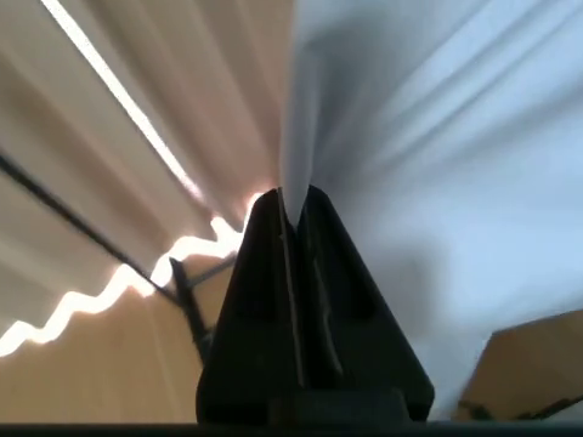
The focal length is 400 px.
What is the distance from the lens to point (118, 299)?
1.139 metres

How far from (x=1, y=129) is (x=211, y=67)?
38.5 centimetres

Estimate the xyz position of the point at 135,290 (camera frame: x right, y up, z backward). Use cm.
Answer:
(-46.4, -21.5, -114.1)

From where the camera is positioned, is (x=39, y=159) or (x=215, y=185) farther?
(x=215, y=185)

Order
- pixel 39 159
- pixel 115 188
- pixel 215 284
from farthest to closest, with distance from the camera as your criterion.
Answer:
pixel 215 284, pixel 115 188, pixel 39 159

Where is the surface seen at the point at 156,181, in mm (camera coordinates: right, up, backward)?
(-317, 86, -903)

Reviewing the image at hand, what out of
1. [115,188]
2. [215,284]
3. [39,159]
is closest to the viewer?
[39,159]

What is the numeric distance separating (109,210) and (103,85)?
1.100ft

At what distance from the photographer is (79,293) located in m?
1.063

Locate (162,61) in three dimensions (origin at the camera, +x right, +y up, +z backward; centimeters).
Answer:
(-23.8, 28.8, -70.9)

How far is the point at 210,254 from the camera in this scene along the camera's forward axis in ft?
3.743

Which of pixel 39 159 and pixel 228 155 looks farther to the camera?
pixel 228 155

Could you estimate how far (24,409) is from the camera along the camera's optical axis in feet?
3.377

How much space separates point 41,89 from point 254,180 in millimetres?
541

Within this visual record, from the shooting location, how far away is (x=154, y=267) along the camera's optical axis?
1.120 meters

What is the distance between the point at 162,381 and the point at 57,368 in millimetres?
348

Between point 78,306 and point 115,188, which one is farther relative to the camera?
point 78,306

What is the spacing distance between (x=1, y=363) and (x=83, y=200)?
2.283ft

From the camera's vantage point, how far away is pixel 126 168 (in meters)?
0.856

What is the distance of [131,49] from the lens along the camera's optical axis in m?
0.637

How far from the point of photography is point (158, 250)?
1.100 m

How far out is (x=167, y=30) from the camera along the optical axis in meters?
0.667

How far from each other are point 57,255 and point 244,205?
49.4cm
